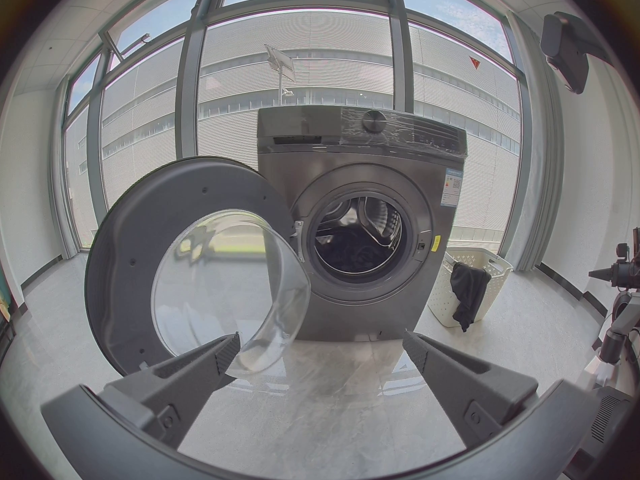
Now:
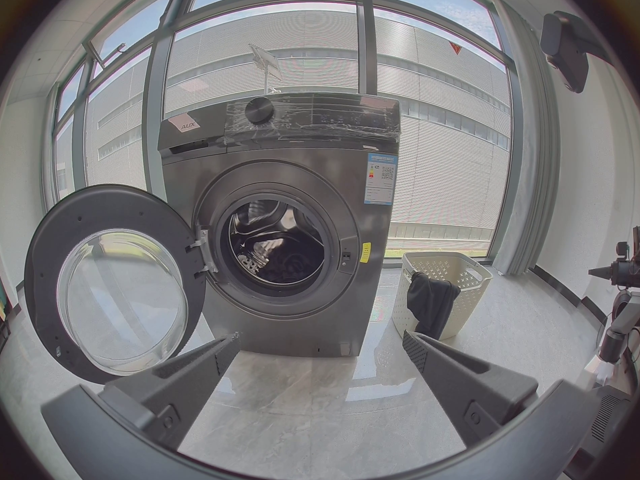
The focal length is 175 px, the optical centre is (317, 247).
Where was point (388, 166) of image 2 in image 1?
[457, 178]
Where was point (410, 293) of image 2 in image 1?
[453, 279]
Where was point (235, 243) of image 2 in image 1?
[314, 236]
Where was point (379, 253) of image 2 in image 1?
[444, 244]
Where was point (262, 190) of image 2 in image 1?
[366, 188]
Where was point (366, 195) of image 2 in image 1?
[442, 199]
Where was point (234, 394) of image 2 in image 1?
[306, 382]
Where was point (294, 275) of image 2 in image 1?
[365, 265]
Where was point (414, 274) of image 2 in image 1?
[455, 264]
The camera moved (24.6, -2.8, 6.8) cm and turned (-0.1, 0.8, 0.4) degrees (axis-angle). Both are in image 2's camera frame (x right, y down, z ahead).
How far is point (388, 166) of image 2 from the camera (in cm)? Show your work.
Same point in image 1: (457, 178)
Lens distortion: too large to triangulate
Depth by eye ≈ 33.9 cm
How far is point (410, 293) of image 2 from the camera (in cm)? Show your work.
Same point in image 1: (453, 279)
Lens distortion: too large to triangulate
Depth by eye ≈ 57.1 cm
